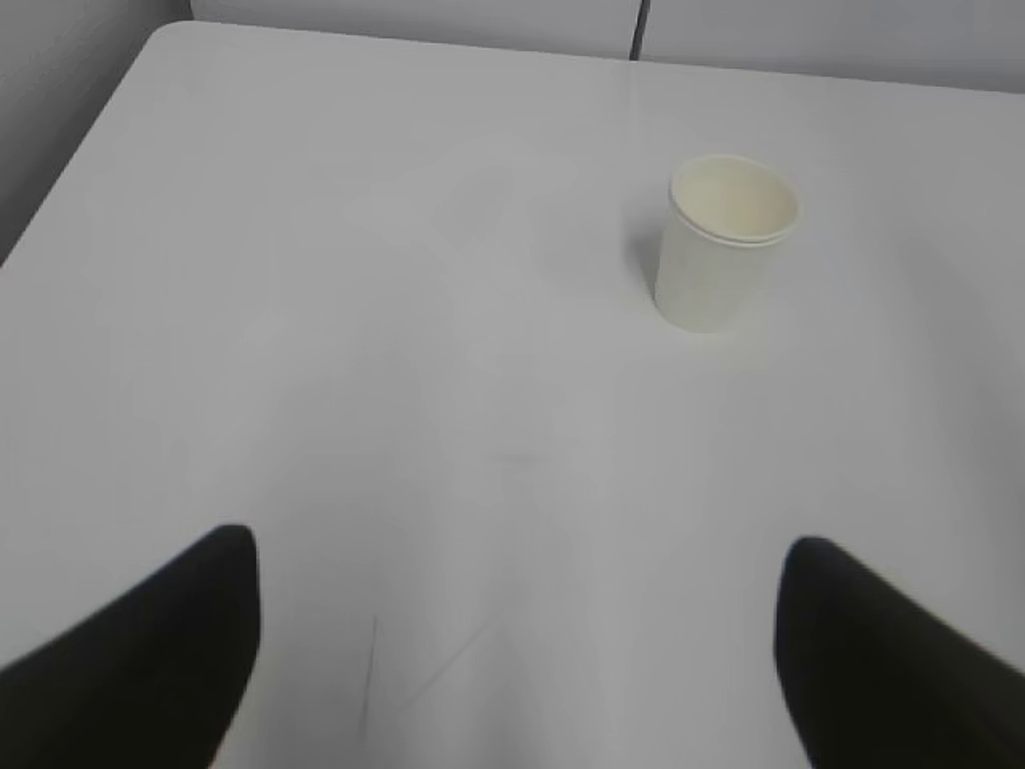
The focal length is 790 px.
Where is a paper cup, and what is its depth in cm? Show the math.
Position in the image: (734, 209)
Edges: (715, 330), (740, 158)
Size in pixels = √((740 - 715)² + (330 - 158)²) = 174 px
True size ≈ 10.2 cm
Distance from the camera = focal length · true size / size in pixels = 790 · 10.2 / 174 = 46.3 cm
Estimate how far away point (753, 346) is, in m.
0.47
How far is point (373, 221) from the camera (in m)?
0.52
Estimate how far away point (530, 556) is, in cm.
36.8
